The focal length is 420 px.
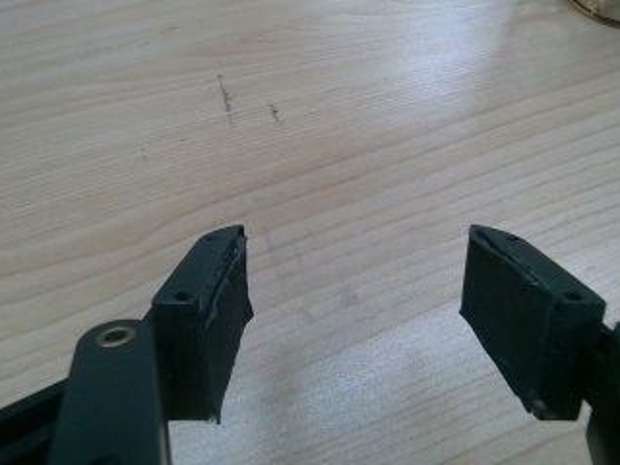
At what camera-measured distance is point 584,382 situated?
0.072 m

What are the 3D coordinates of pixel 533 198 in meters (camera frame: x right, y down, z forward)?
(0.088, -0.013, 0.165)

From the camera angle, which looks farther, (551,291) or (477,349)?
(477,349)

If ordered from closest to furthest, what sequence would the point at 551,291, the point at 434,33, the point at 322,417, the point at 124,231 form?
1. the point at 551,291
2. the point at 322,417
3. the point at 124,231
4. the point at 434,33

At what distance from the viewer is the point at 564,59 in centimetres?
20.8

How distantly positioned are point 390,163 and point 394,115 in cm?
3.0

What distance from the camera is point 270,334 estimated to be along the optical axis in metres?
0.142

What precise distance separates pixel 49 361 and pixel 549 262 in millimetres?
153

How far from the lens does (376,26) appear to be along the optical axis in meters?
0.232

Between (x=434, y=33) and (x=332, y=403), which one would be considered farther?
(x=434, y=33)

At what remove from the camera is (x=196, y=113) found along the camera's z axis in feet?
0.667

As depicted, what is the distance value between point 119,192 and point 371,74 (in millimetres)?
132

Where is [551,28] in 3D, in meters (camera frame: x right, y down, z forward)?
(0.129, -0.109, 0.221)

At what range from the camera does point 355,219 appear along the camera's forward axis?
0.540 feet

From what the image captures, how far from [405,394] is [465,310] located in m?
0.038

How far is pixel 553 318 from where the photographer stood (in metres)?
0.072

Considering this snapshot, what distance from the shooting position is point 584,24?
222mm
